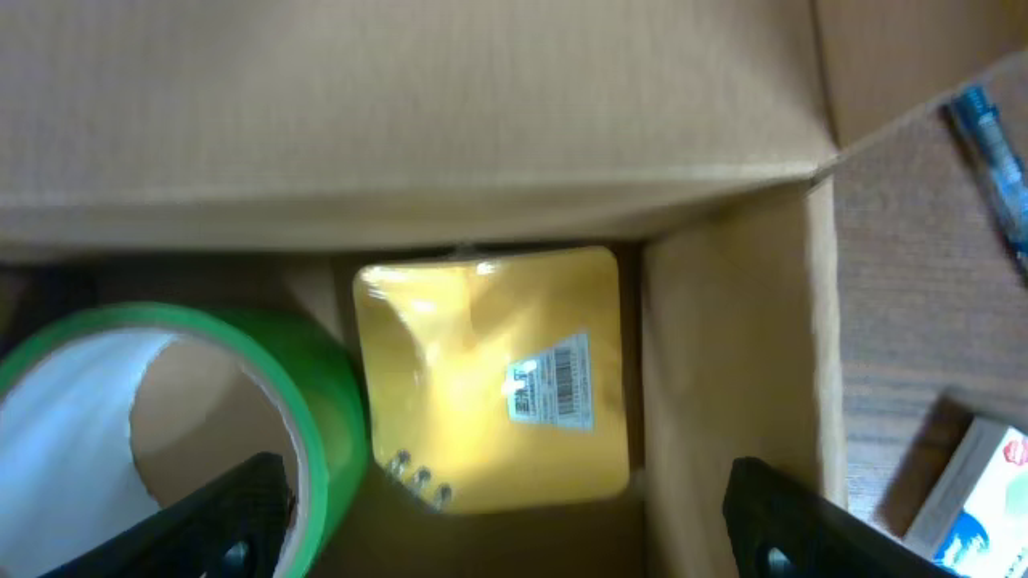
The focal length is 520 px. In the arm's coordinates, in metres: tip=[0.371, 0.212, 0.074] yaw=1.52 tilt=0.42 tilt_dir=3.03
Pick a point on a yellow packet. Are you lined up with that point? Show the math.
Yellow packet: pixel (500, 394)
Spot straight below the gripper: (504, 403)
Gap right in the image ≈ -0.001 m
Gap up in the image ≈ 0.003 m
Image right, in the arm's axes = (cos(yaw), sin(yaw)) = (cos(1.52), sin(1.52)) = (0.051, 0.999)
Image up, in the arm's axes = (-sin(yaw), cos(yaw)) = (-0.999, 0.051)
Move = gap right × image right + gap up × image up = -0.001 × (0.051, 0.999) + 0.003 × (-0.999, 0.051) = (-0.003, -0.001) m
Goal = tip + move = (0.371, 0.212) + (-0.003, -0.001) = (0.368, 0.211) m
Distance to move = √((-0.003)² + (-0.001)²) = 0.003 m
Lined up (within 0.02 m)? 0.003 < 0.02, so yes
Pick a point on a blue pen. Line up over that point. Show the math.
Blue pen: pixel (988, 137)
Spot straight below the gripper: (504, 403)
Gap right in the image ≈ 0.163 m
Gap up in the image ≈ 0.086 m
Image right, in the arm's axes = (cos(yaw), sin(yaw)) = (cos(1.52), sin(1.52)) = (0.051, 0.999)
Image up, in the arm's axes = (-sin(yaw), cos(yaw)) = (-0.999, 0.051)
Move = gap right × image right + gap up × image up = 0.163 × (0.051, 0.999) + 0.086 × (-0.999, 0.051) = (-0.078, 0.167) m
Goal = tip + move = (0.371, 0.212) + (-0.078, 0.167) = (0.293, 0.379) m
Distance to move = √((-0.078)² + 0.167²) = 0.184 m
Lined up before moving (within 0.02 m)? 0.184 ≥ 0.02, so no
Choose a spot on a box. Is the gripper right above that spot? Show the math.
Box: pixel (731, 370)
Spot straight below the gripper: (504, 403)
Gap right in the image ≈ 0.049 m
Gap up in the image ≈ 0.018 m
Image right, in the arm's axes = (cos(yaw), sin(yaw)) = (cos(1.52), sin(1.52)) = (0.051, 0.999)
Image up, in the arm's axes = (-sin(yaw), cos(yaw)) = (-0.999, 0.051)
Move = gap right × image right + gap up × image up = 0.049 × (0.051, 0.999) + 0.018 × (-0.999, 0.051) = (-0.015, 0.050) m
Goal = tip + move = (0.371, 0.212) + (-0.015, 0.050) = (0.356, 0.262) m
Distance to move = √((-0.015)² + 0.050²) = 0.052 m
Lined up (within 0.02 m)? 0.052 ≥ 0.02, so no
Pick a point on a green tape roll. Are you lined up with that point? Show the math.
Green tape roll: pixel (330, 419)
Spot straight below the gripper: (504, 403)
Gap right in the image ≈ -0.046 m
Gap up in the image ≈ 0.000 m
Image right, in the arm's axes = (cos(yaw), sin(yaw)) = (cos(1.52), sin(1.52)) = (0.051, 0.999)
Image up, in the arm's axes = (-sin(yaw), cos(yaw)) = (-0.999, 0.051)
Move = gap right × image right + gap up × image up = -0.046 × (0.051, 0.999) + 0.000 × (-0.999, 0.051) = (-0.002, -0.046) m
Goal = tip + move = (0.371, 0.212) + (-0.002, -0.046) = (0.369, 0.166) m
Distance to move = √((-0.002)² + (-0.046)²) = 0.046 m
Lined up (within 0.02 m)? 0.046 ≥ 0.02, so no
